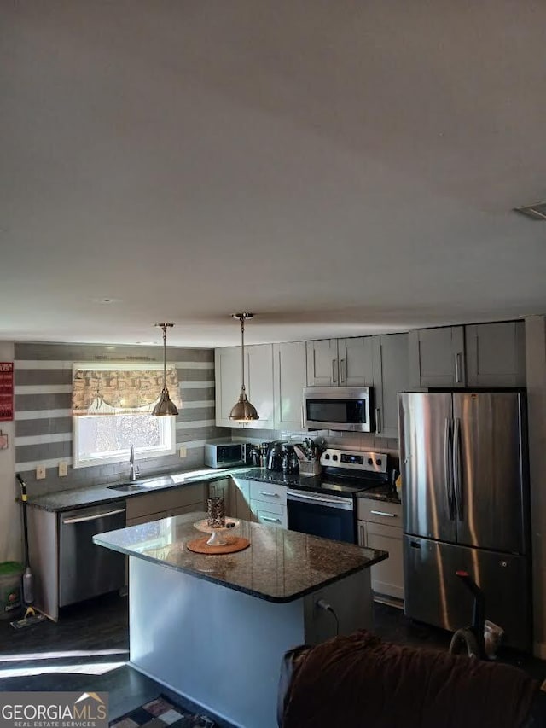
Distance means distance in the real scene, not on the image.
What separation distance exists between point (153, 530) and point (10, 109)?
320cm

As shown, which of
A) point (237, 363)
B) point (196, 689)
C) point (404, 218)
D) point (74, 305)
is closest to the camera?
point (404, 218)

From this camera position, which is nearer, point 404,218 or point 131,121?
point 131,121

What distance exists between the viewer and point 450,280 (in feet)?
7.05

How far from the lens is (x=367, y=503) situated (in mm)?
4465

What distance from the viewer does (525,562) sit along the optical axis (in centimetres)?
354

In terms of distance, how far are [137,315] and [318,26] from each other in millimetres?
2616

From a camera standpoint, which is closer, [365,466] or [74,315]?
[74,315]

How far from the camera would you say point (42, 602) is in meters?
4.38

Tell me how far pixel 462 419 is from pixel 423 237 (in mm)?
2526

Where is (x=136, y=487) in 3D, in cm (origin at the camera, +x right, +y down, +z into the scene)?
(-124, 112, 500)

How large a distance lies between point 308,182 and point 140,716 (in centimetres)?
311

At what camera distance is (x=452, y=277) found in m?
2.10

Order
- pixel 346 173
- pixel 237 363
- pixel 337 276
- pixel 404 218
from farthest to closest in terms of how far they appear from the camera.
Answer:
pixel 237 363 > pixel 337 276 > pixel 404 218 > pixel 346 173

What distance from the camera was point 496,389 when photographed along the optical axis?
3.91 metres

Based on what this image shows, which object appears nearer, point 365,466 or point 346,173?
point 346,173

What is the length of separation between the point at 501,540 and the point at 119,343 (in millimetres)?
3658

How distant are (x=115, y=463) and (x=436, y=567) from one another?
3.04m

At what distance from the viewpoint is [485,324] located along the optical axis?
3.90m

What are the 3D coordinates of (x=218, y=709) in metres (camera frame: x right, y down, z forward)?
(-0.30, 1.93, 3.07)

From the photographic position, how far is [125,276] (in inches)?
78.2

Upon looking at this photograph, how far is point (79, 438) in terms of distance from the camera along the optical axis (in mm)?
5008

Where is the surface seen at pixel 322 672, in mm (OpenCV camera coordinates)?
(133, 819, 1464)
